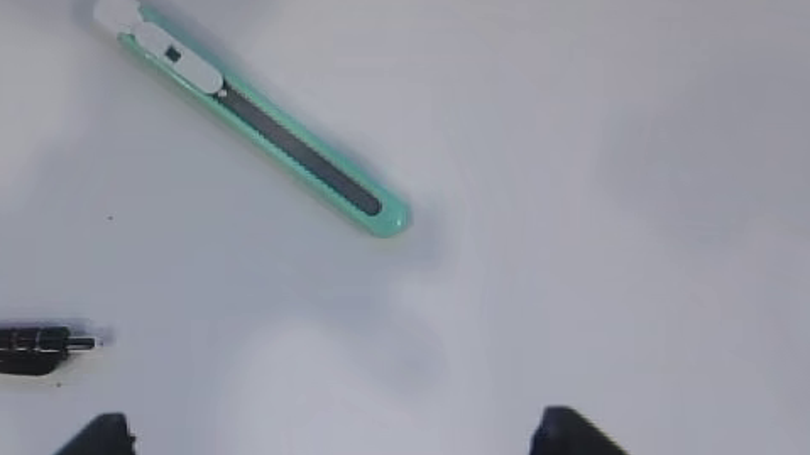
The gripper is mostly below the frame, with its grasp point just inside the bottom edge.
### Gripper aimed at the teal knife at 139,29, within 3 cm?
No

### how far sideways is the pen at 0,350 from the tool tip
No need to be exact.
11 cm left

